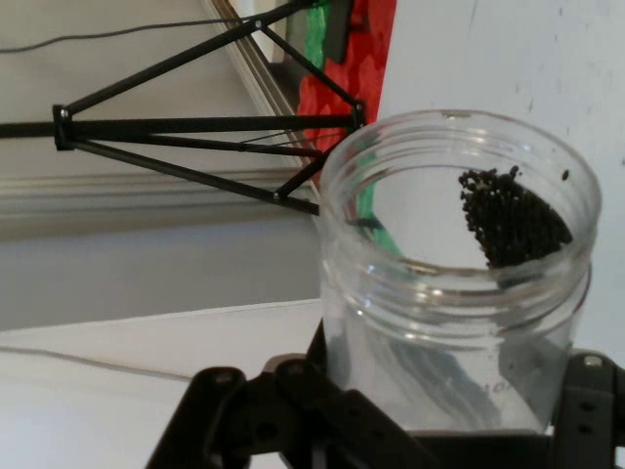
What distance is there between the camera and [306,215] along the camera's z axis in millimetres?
1106

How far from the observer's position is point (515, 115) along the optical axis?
1.627 ft

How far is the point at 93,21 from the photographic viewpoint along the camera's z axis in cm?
192.3

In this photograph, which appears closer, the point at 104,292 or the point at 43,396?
the point at 43,396

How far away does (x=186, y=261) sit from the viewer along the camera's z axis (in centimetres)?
96.1

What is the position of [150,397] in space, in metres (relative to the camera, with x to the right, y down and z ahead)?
(-0.201, 0.202, 0.741)

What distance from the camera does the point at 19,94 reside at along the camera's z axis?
146.6cm

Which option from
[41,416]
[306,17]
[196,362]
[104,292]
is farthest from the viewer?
[306,17]

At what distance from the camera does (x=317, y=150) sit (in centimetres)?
110.1

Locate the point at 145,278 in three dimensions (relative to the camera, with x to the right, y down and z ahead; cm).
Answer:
(-25.8, 6.8, 91.4)

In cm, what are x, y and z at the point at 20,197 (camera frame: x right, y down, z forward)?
(-46.2, -5.9, 94.7)

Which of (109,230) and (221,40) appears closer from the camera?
(221,40)

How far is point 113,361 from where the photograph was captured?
2.555ft

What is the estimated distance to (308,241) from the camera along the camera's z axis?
3.426ft

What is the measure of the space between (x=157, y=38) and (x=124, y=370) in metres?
1.385

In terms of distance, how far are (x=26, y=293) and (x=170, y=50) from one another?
3.737 feet

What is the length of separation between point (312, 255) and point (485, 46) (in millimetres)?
551

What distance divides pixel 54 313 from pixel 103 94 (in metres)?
0.311

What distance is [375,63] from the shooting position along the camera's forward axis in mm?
873

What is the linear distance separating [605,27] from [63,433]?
67.7 centimetres

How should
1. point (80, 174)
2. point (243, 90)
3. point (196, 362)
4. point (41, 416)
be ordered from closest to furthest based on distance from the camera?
point (41, 416) → point (196, 362) → point (80, 174) → point (243, 90)

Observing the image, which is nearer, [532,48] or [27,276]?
[532,48]

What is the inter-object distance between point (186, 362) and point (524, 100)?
53.7 centimetres
